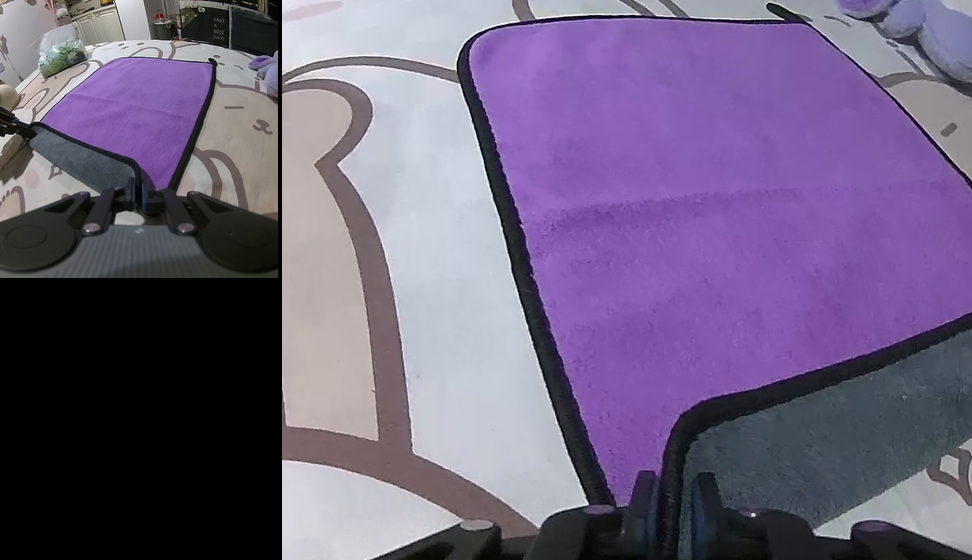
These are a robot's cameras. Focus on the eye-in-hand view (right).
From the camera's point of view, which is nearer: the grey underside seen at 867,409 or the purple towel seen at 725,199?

The grey underside.

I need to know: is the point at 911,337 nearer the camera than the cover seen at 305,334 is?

No.

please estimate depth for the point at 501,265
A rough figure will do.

Roughly 22 cm.

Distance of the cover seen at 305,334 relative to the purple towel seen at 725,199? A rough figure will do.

Roughly 19 cm.

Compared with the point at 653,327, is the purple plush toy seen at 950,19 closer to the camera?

No.

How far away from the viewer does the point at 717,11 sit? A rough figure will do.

Roughly 42 cm.

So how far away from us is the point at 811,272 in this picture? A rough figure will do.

Roughly 24 cm.

